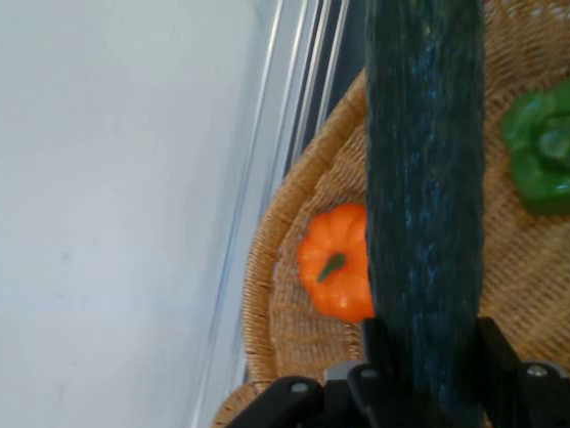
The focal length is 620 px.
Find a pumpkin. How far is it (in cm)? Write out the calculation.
Pixel: (336, 275)
Endpoints: (329, 211), (337, 318)
Span in pixels = sqrt((337 - 329)^2 + (318 - 211)^2) = 107 px
Physical span: about 7.7 cm
Depth = focal length * physical span / span in pixels = 620 * 7.7 / 107 = 44.6 cm
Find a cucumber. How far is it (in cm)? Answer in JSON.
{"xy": [424, 196], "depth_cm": 15.2}
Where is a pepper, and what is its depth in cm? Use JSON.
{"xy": [568, 145], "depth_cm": 33.4}
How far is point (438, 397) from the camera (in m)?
0.160
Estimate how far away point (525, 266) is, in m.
0.411
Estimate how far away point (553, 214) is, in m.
0.365
